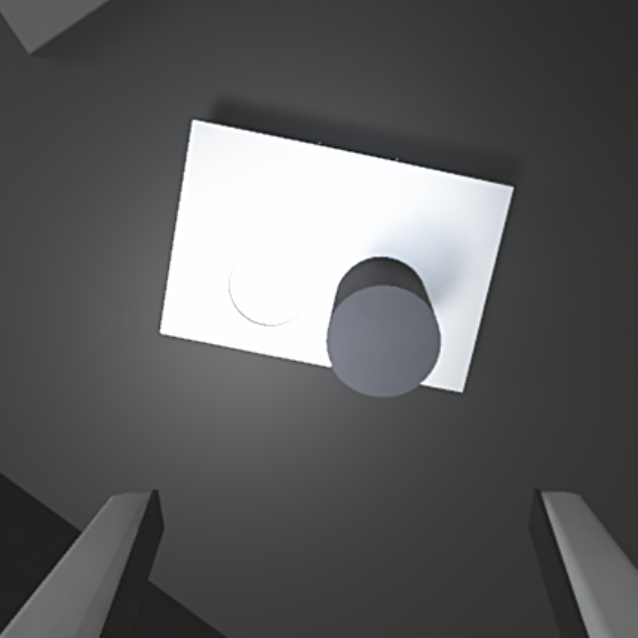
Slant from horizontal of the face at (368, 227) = 0 deg
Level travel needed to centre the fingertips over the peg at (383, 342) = 11mm
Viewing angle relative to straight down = 16 deg
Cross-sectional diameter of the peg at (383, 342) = 35mm
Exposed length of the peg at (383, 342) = 51mm
